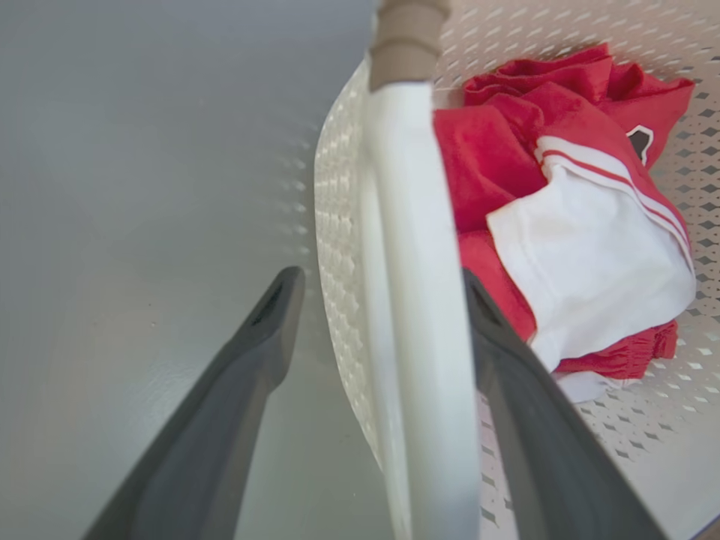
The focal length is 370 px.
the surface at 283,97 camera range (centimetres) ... 21.3
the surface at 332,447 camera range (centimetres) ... 23.6
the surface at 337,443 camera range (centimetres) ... 23.6
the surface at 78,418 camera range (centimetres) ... 19.9
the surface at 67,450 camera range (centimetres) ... 19.9
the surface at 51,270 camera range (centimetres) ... 18.8
